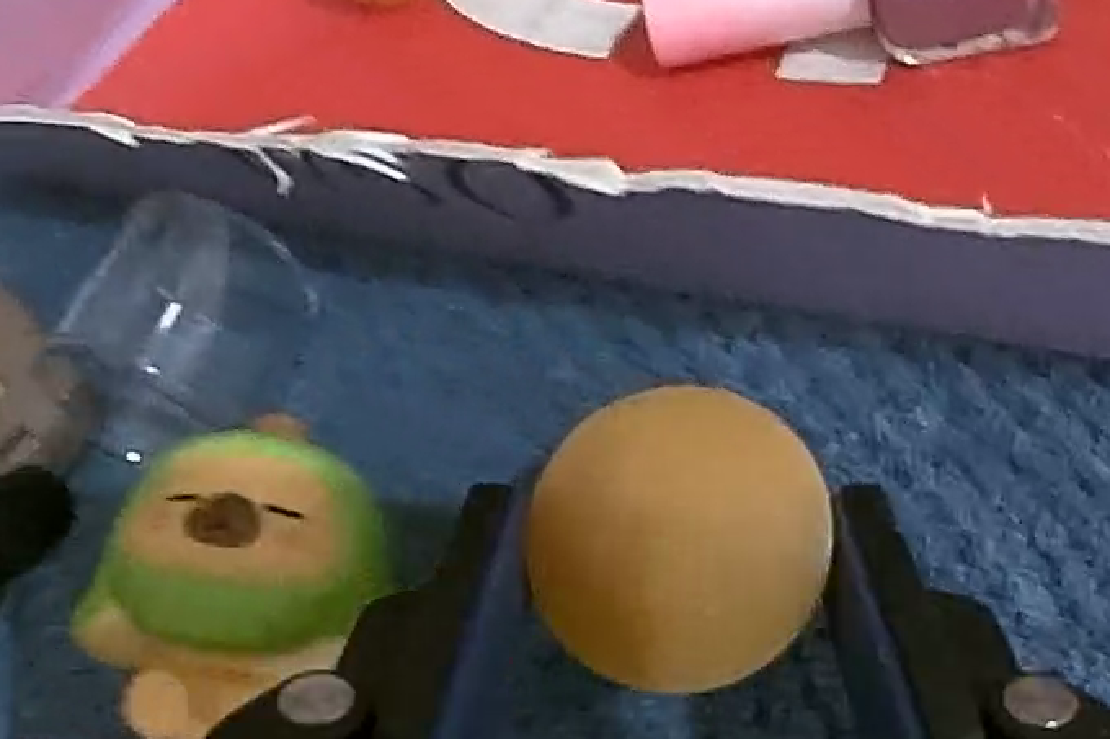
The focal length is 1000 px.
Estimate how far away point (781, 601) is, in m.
0.11
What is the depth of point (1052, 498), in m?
0.13
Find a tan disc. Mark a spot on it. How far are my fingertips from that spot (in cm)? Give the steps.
Where the fingertips would meet: pixel (679, 535), depth ≈ 12.9 cm
Tan disc: pixel (683, 514), depth ≈ 11.0 cm
Forward = object depth - fingertip depth = 11.0 - 12.9 = -1.9 cm
Right of the fingertips ≈ 0.0 cm
Down from the fingertips ≈ -0.8 cm
Total distance = √(forward² + right² + down²) = √((-1.9)² + 0.0² + (-0.8)²) = 2.1 cm
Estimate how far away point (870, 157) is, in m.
0.17
